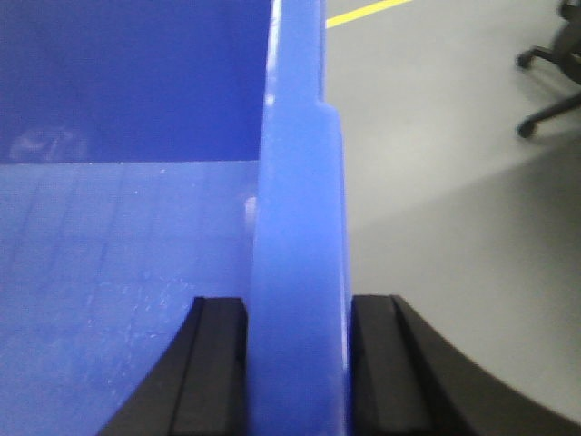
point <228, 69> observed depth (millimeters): 252
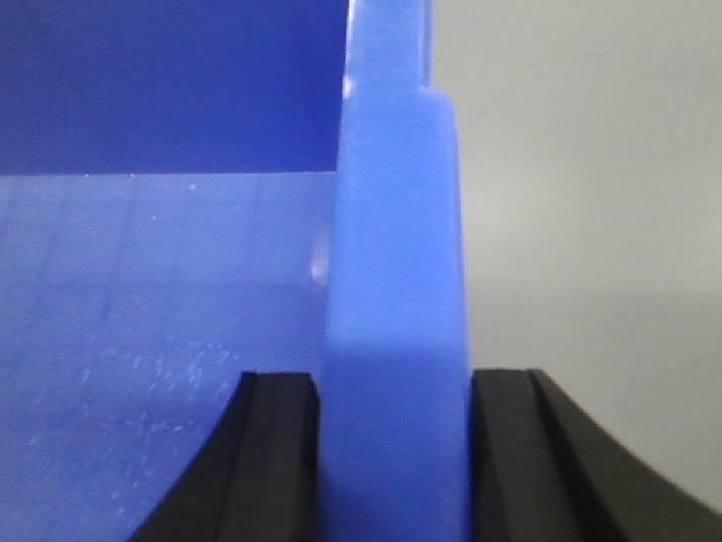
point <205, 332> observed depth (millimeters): 294
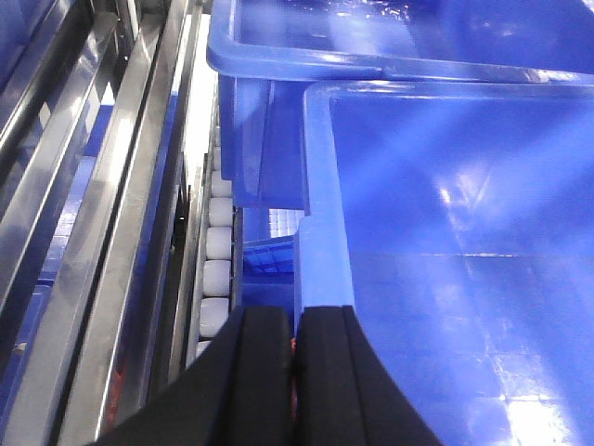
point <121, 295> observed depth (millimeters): 359
